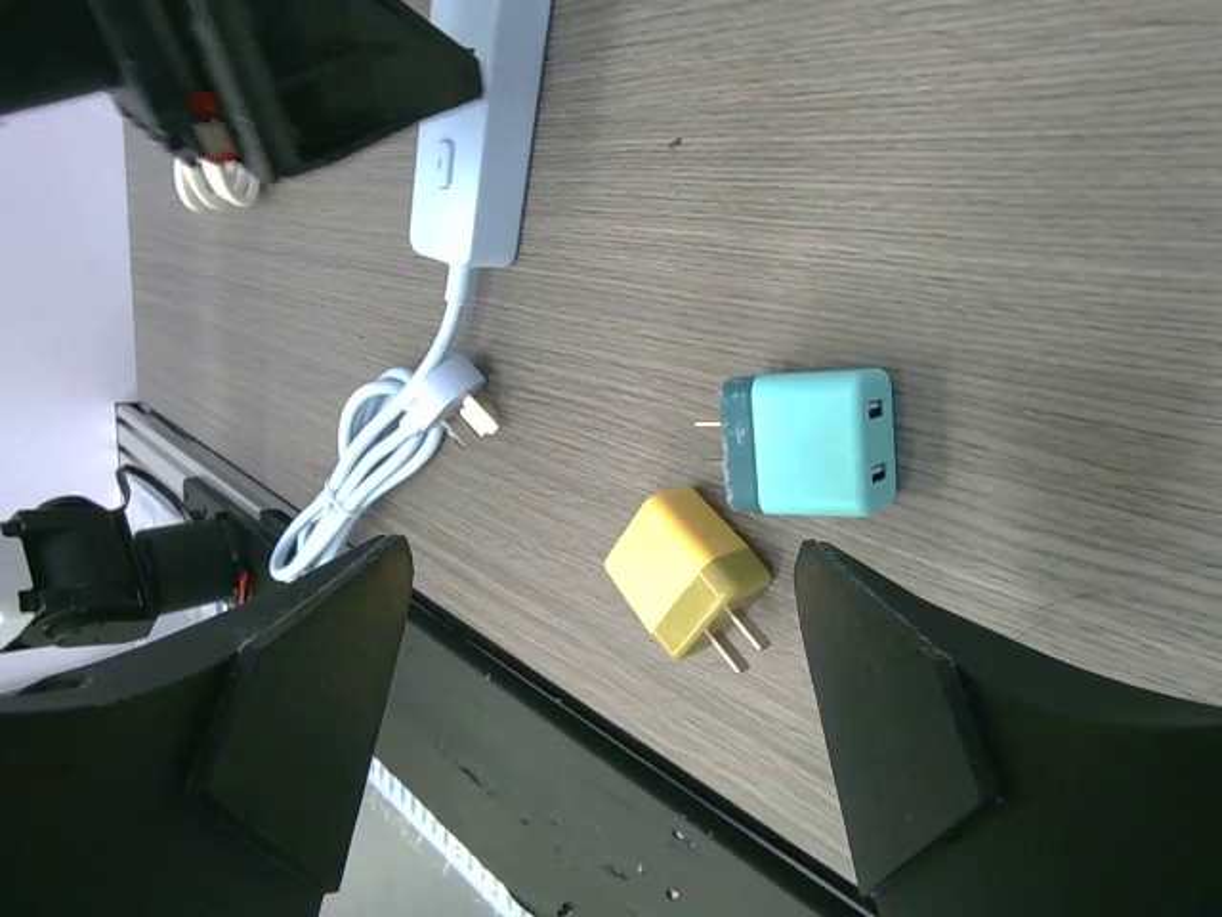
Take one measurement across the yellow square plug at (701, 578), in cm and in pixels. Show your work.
True size ≈ 4.4 cm
Edges: (648, 629), (742, 540)
Size in the image = √((742 − 648)² + (629 − 540)²) = 129 px
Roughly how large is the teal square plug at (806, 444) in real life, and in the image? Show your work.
True size ≈ 4.8 cm
Edges: (722, 448), (894, 441)
Size in the image = √((894 − 722)² + (448 − 441)²) = 172 px
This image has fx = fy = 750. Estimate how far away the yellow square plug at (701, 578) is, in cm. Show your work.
Depth = focal length × true size ÷ size in the image = 750 × 4.4 ÷ 129 = 25.6 cm
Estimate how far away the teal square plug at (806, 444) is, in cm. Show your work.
Depth = focal length × true size ÷ size in the image = 750 × 4.8 ÷ 172 = 20.9 cm
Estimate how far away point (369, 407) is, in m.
0.377
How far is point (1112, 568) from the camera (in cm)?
18.4
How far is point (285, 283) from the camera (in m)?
0.468
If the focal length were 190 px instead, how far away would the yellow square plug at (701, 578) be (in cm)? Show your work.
Depth = focal length × true size ÷ size in the image = 190 × 4.4 ÷ 129 = 6.5 cm
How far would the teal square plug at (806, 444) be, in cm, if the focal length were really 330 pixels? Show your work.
Depth = focal length × true size ÷ size in the image = 330 × 4.8 ÷ 172 = 9.2 cm
